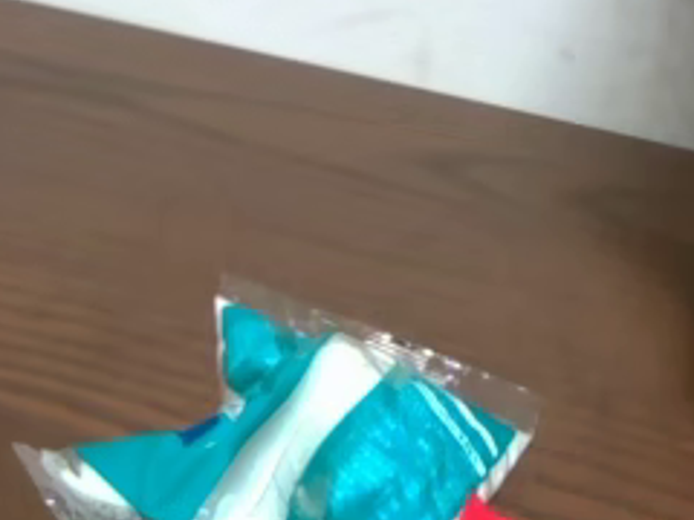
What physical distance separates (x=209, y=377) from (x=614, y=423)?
15.6 centimetres

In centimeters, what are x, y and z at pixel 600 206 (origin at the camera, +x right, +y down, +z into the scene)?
(14.0, -3.0, 50.7)

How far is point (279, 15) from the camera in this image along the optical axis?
606 millimetres

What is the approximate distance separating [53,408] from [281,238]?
141 mm

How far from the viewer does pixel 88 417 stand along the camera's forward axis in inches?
13.14

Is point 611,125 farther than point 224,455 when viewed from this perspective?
Yes

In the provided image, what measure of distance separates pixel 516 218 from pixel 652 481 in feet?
0.61

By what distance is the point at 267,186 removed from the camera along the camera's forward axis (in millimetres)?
479

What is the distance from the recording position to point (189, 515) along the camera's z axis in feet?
0.73

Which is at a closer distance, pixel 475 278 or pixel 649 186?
pixel 475 278

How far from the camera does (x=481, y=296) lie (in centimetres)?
42.1

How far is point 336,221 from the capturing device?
461 mm

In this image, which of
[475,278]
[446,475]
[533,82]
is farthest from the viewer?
[533,82]

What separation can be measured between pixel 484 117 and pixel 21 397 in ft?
1.13

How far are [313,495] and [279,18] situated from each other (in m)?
0.42

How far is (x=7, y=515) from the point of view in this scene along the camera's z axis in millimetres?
296

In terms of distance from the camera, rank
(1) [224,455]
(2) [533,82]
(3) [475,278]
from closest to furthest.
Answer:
(1) [224,455] → (3) [475,278] → (2) [533,82]

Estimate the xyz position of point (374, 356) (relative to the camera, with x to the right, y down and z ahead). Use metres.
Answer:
(0.010, 0.031, 0.301)

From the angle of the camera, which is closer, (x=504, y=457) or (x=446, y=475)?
(x=446, y=475)

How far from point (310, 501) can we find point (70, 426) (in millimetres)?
115

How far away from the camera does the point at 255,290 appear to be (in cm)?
40.5

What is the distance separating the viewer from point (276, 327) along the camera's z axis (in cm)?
31.4

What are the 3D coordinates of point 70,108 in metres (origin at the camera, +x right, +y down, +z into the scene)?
(-0.142, -0.080, 0.523)
